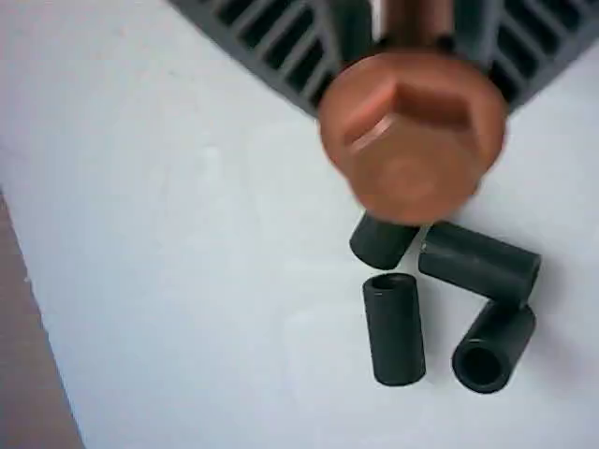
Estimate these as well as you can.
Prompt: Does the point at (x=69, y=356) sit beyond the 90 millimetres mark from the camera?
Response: Yes.

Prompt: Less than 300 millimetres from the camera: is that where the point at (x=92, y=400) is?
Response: Yes.

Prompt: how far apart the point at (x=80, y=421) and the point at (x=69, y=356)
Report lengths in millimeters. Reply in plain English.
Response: Somewhere around 32 millimetres.

